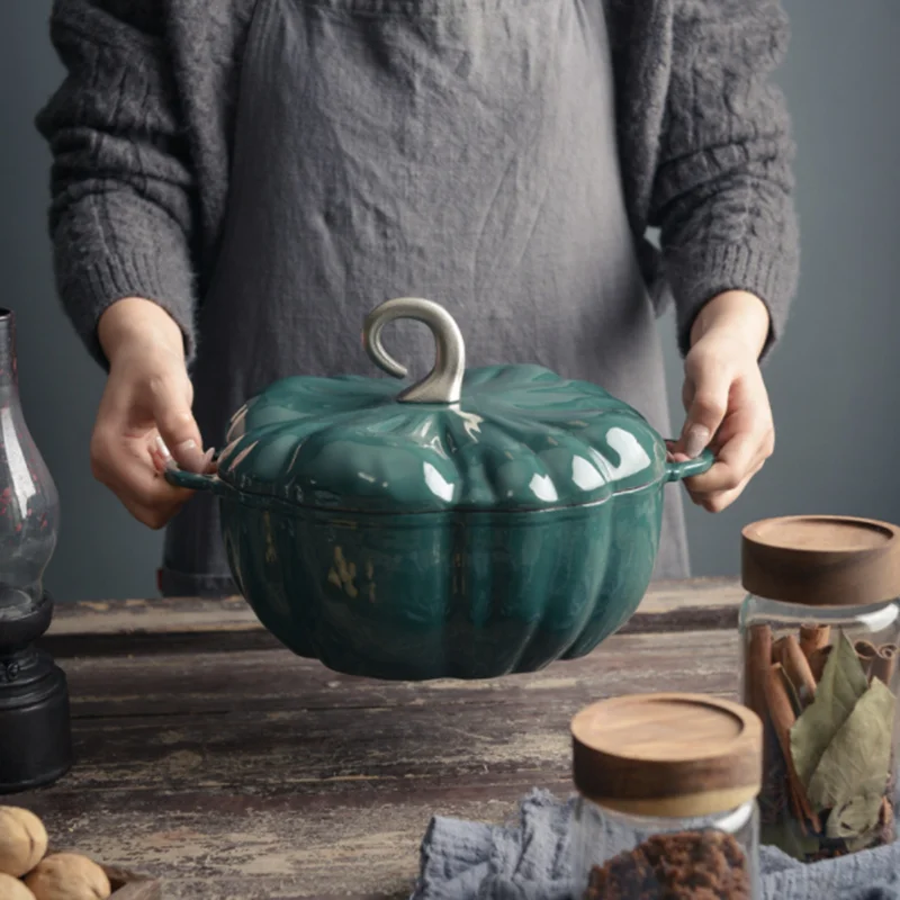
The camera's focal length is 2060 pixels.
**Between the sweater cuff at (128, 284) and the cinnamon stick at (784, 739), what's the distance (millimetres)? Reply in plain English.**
Straight-line distance, the sweater cuff at (128, 284) to the cinnamon stick at (784, 739): 610 mm.

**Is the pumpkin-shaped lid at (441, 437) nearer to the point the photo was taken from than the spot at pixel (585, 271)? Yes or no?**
yes

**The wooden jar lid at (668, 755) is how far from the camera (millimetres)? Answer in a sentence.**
The distance from the camera to the wooden jar lid at (668, 755) is 925 mm.

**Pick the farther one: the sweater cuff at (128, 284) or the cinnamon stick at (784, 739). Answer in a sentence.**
Of the sweater cuff at (128, 284) and the cinnamon stick at (784, 739), the more distant from the viewpoint is the sweater cuff.

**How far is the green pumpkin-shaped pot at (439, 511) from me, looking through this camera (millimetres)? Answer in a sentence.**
Seen from the camera, the green pumpkin-shaped pot at (439, 511) lies at a depth of 1084 mm.

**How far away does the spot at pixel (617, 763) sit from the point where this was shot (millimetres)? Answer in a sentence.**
The spot at pixel (617, 763) lies at roughly 929 mm from the camera.

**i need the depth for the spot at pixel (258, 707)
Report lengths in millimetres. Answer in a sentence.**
The spot at pixel (258, 707) lies at roughly 1301 mm from the camera.

